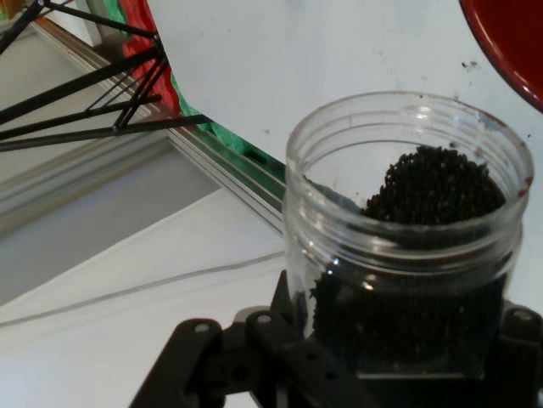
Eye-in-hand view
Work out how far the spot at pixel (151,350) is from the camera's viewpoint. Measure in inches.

28.1 inches.

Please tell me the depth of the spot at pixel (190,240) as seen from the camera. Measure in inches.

34.8 inches.

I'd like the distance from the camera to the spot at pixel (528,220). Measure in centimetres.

34.2 centimetres.

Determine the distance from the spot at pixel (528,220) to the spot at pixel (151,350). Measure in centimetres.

53.6 centimetres.

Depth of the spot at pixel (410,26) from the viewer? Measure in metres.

0.346 metres.

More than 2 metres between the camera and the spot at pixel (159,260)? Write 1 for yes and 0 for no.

0

